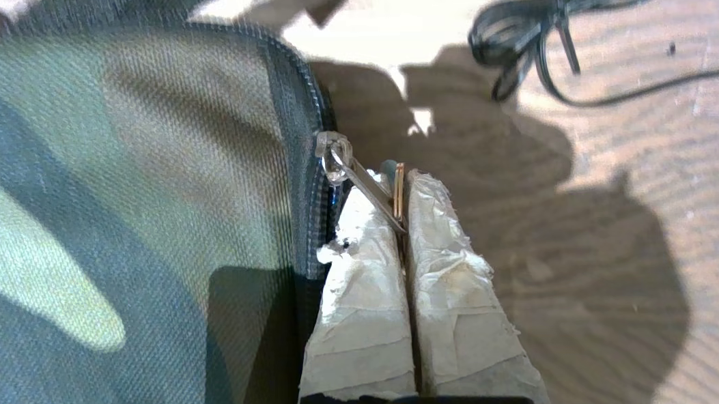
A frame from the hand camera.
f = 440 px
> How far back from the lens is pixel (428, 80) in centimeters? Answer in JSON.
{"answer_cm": 26.2}
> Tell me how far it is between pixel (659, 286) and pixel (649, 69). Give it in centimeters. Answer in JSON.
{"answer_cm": 13.8}
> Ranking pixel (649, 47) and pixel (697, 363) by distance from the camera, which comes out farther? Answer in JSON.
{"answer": "pixel (697, 363)"}
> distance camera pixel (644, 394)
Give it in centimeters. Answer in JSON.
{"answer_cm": 29.9}
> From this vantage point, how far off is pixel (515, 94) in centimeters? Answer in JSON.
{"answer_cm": 26.1}
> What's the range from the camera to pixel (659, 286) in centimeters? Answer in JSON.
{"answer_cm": 28.2}
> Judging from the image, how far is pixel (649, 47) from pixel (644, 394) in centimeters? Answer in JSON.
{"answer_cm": 23.1}
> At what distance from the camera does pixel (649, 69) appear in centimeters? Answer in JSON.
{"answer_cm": 25.4}
